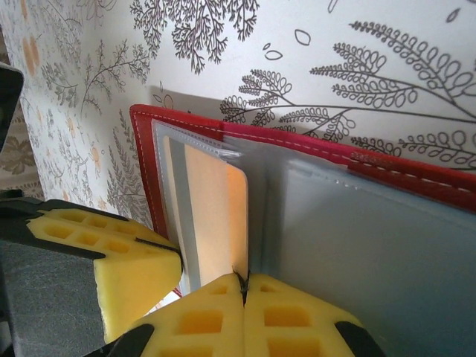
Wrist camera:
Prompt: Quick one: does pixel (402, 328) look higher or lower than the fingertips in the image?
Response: lower

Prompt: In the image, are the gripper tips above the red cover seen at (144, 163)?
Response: no

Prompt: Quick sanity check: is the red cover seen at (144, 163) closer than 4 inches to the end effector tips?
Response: yes

